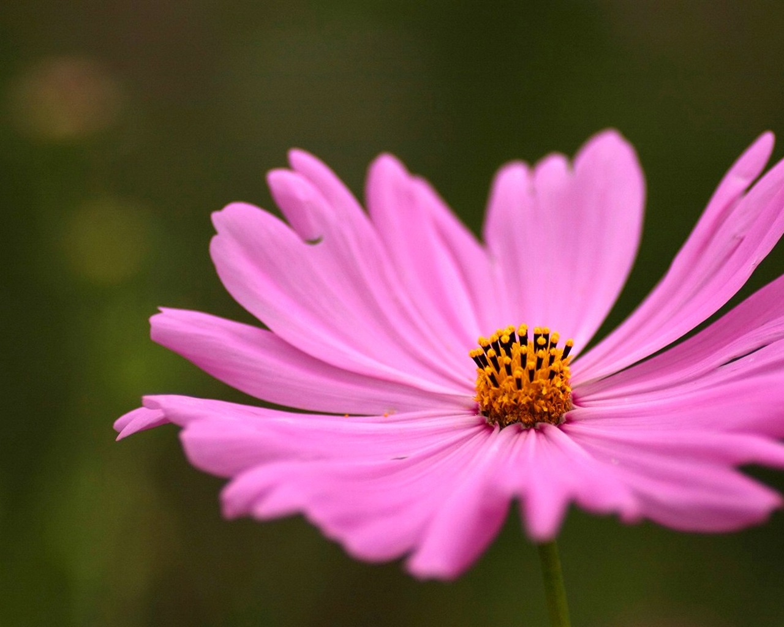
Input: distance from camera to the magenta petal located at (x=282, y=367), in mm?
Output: 156mm, roughly.
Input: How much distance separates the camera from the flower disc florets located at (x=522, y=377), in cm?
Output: Looks like 15.7cm.
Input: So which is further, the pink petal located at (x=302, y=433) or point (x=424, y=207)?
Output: Point (x=424, y=207) is further away.
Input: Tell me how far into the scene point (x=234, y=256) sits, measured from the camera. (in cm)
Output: The camera is 15.9cm from point (x=234, y=256).
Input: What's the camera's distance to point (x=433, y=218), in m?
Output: Estimated at 0.186m.
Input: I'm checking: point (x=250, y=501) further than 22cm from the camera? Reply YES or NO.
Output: NO
